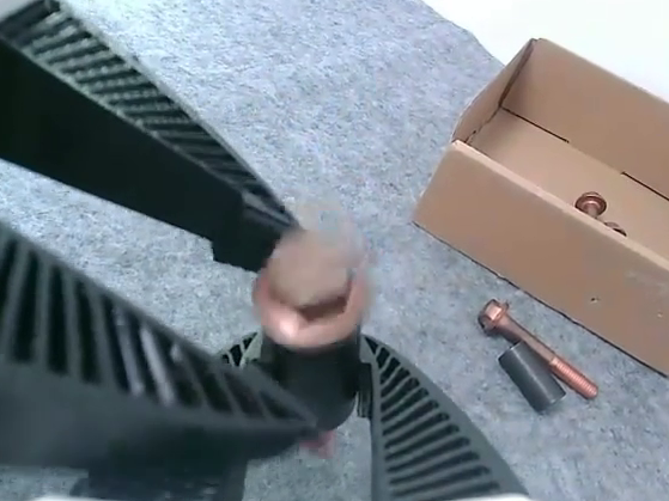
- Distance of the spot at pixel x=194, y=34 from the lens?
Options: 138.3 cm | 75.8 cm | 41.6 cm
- 41.6 cm
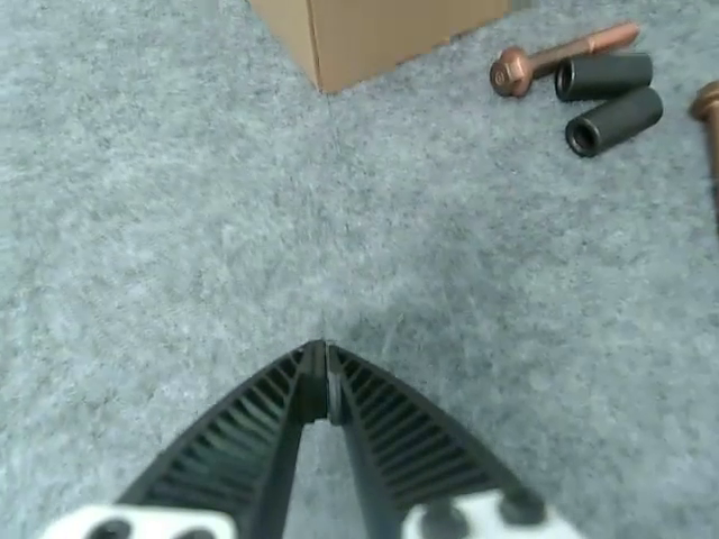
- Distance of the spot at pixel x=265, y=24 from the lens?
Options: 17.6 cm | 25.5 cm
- 25.5 cm
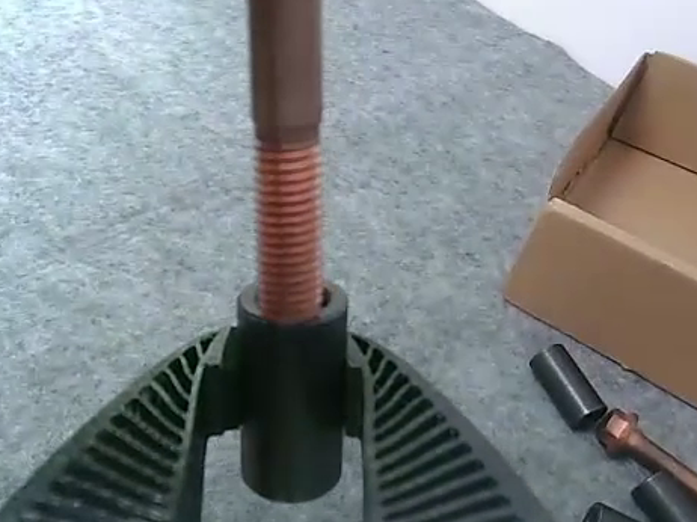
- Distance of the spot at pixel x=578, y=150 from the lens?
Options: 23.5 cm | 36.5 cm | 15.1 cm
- 36.5 cm
